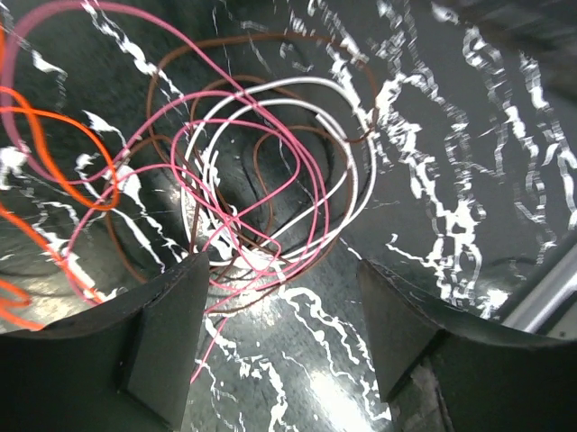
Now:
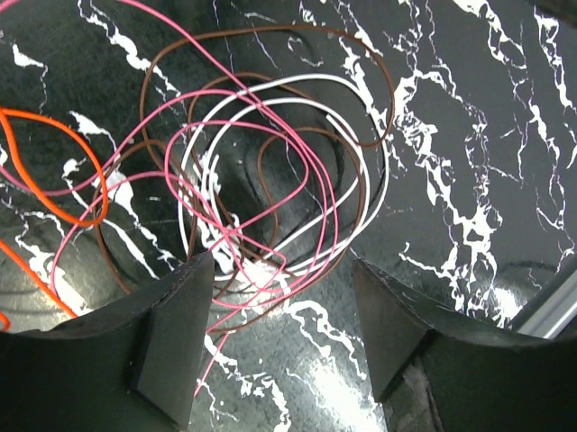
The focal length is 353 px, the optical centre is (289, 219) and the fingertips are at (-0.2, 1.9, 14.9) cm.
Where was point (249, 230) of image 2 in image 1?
[246, 219]
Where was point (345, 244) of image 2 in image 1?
[335, 233]
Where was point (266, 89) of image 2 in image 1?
[261, 91]
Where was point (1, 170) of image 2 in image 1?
[27, 162]
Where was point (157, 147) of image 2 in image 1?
[162, 142]
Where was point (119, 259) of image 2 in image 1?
[127, 246]
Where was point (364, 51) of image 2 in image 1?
[351, 57]
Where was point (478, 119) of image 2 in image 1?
[458, 119]
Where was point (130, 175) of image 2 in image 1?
[137, 168]
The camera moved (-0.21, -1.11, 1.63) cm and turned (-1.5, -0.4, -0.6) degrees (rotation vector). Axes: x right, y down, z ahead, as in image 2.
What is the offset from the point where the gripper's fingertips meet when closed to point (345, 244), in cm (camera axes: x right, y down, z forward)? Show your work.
In image 1: (335, 233)
Lens distortion: small
Corrected for the turn = (335, 233) rotated by (1.5, 0.4, 0.6) degrees = (337, 224)
Parallax in y = 224 - 244 = -20 px
Pixels from centre = 224 - 219 = 5 px
Depth = (focal length · move down - pixels from centre · move ahead) / parallax = (353 · (-1.11) - 5 · 1.63) / (-20) = (-391.83 - 8.15) / (-20) = -399.98 / (-20) = 20.0 cm
Right of the camera = (x - centre x) · depth / focal length = (345 - 289) · 20.0 / 353 = 3.2 cm
Down from the camera = (y - centre y) · depth / focal length = (244 - 219) · 20.0 / 353 = 1.4 cm
From the fingertips = (right, down, depth) - fingertips = (3.2, 1.4, 20.0) - (-0.2, 1.9, 14.9) = (3.4, -0.5, 5.1) cm
Is that point where the fingertips would close? no
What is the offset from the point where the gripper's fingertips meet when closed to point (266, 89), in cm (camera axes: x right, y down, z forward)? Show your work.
In image 1: (261, 91)
Lens distortion: small
Corrected for the turn = (261, 91) rotated by (1.5, 0.4, 0.6) degrees = (265, 80)
Parallax in y = 80 - 89 = -9 px, too small to triangulate
Depth by eye ≈ 18.5 cm
Right of the camera = (x - centre x) · depth / focal length = (266 - 289) · 18.5 / 353 = -1.2 cm
Down from the camera = (y - centre y) · depth / focal length = (89 - 219) · 18.5 / 353 = -6.8 cm
From the fingertips = (right, down, depth) - fingertips = (-1.2, -6.8, 18.5) - (-0.2, 1.9, 14.9) = (-1.0, -8.7, 3.6) cm
Is that point where the fingertips would close? no
